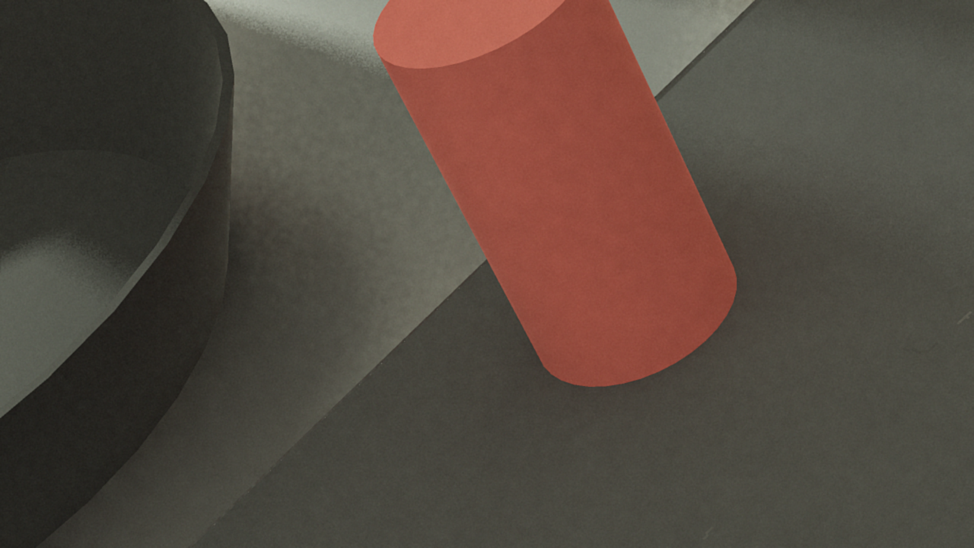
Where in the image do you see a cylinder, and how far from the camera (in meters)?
(564, 178), 0.526 meters

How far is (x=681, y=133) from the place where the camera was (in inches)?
24.33

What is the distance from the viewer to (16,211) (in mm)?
711

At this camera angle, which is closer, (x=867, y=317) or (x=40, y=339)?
(x=867, y=317)

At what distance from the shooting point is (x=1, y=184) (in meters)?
0.73

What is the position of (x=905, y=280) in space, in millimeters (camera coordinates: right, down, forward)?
(83, 1, 544)

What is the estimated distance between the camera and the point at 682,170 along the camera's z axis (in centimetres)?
54.9

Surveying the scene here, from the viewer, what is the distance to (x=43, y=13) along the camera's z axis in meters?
0.72

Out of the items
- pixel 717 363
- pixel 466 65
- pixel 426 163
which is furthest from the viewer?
pixel 426 163

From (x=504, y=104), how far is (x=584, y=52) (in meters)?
0.02

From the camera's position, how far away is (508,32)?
1.679ft

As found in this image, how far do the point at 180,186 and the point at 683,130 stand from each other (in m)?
0.14

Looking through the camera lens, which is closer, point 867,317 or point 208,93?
point 867,317

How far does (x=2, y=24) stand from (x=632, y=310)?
254 mm

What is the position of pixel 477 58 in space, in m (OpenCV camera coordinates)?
(-0.002, -0.040, 0.510)

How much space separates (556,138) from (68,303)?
0.19m

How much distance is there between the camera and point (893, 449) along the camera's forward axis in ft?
1.66

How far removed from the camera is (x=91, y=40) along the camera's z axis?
711mm
